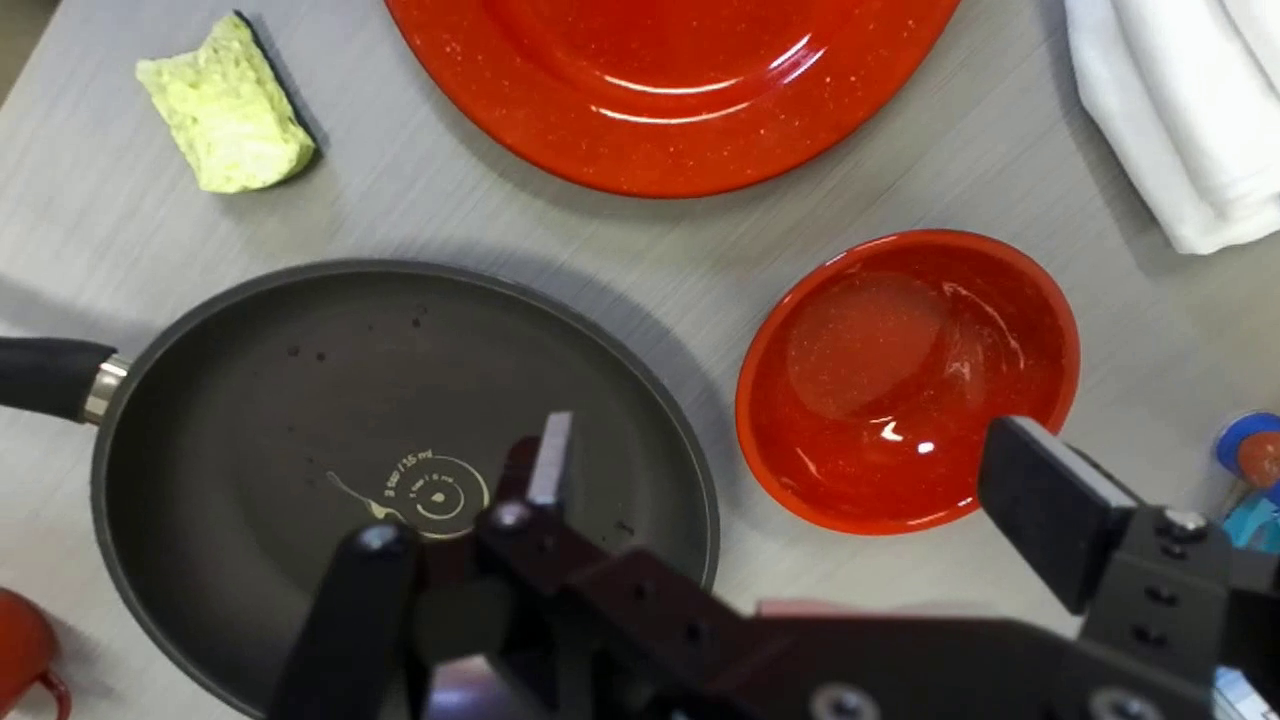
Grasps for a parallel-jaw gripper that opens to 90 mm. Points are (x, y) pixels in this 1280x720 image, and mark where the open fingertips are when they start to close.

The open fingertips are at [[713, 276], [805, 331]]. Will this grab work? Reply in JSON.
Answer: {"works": true}

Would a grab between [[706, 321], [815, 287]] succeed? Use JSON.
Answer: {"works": false, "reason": "slips"}

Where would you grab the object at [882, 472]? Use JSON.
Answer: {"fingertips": [[821, 217], [892, 282]]}

